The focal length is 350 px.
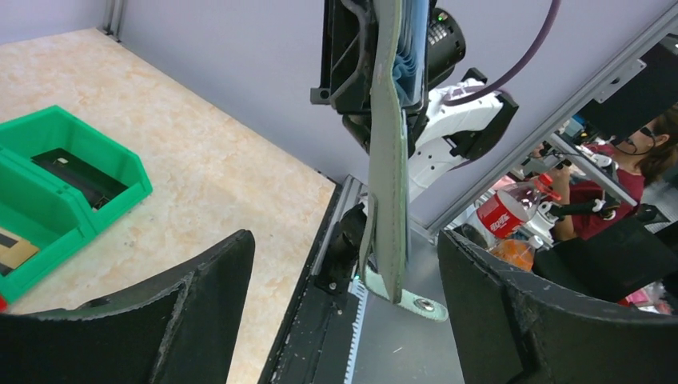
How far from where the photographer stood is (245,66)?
880 mm

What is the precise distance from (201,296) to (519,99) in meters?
0.87

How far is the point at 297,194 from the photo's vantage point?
81.9 cm

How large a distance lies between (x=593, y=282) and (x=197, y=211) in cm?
278.0

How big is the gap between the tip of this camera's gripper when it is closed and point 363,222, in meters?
0.49

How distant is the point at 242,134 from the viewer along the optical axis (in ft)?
2.82

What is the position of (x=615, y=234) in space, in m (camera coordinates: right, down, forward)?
(1.948, 0.307, 2.458)

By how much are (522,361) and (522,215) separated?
0.88 m

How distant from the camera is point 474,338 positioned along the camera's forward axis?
0.10 meters

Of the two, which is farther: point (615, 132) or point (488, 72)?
point (615, 132)

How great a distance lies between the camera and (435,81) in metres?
0.33

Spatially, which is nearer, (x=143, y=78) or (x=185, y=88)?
(x=143, y=78)

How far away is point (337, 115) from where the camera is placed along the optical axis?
2.964 ft

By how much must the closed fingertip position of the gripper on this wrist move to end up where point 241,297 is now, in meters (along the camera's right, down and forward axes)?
(-0.039, 0.020, -0.020)

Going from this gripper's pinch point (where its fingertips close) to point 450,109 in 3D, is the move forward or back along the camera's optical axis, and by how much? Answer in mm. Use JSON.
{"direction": "forward", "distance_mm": 276}

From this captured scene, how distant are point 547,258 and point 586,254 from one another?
0.33 meters

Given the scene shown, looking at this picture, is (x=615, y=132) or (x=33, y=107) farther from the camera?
(x=615, y=132)

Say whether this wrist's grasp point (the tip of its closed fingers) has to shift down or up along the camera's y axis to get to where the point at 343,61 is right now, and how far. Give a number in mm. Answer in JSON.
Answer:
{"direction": "up", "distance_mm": 99}

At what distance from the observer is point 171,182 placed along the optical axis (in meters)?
0.64

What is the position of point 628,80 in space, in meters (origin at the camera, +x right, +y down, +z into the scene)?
(0.693, -0.272, 0.833)

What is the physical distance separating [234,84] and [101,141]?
1.450ft

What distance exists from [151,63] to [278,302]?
0.75 meters

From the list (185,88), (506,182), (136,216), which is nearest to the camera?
(136,216)

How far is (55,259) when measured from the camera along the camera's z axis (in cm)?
42.5

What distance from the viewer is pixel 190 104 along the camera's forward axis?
2.711 feet

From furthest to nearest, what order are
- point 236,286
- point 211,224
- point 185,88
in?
1. point 185,88
2. point 211,224
3. point 236,286

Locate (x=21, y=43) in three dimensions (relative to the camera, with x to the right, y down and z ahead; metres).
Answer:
(-0.632, -0.291, 0.672)
